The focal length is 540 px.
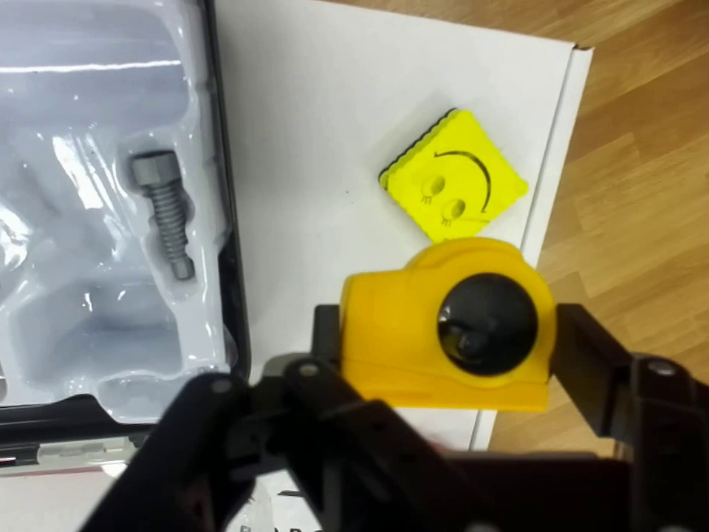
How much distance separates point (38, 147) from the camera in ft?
0.784

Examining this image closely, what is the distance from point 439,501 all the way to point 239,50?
0.749 feet

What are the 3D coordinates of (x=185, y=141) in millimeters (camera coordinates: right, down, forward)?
(-66, -49, 211)

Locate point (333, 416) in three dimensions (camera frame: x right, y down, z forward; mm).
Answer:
(-4, 27, 98)

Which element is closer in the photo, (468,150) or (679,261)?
(468,150)

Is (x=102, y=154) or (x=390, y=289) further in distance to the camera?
(x=102, y=154)

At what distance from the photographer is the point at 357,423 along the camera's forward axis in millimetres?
95

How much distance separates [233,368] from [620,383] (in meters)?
0.168

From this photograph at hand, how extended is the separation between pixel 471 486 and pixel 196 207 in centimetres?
16.9

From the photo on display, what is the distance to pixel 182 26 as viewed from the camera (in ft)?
0.648

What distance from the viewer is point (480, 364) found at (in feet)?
0.534

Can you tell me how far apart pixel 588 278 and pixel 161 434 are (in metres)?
0.391

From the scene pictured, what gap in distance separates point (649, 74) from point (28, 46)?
373 millimetres

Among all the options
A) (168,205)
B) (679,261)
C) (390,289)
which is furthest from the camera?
(679,261)

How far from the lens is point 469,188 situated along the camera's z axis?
0.252 metres

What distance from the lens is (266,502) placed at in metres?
0.326

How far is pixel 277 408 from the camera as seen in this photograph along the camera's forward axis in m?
0.116

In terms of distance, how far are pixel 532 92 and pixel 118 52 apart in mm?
186

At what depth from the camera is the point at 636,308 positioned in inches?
17.13

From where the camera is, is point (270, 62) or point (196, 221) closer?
point (196, 221)

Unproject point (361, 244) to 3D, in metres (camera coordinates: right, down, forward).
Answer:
(0.004, -0.011, 0.282)

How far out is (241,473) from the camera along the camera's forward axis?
0.375 feet

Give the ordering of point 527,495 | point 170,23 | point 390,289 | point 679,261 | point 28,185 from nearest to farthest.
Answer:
point 527,495
point 390,289
point 170,23
point 28,185
point 679,261
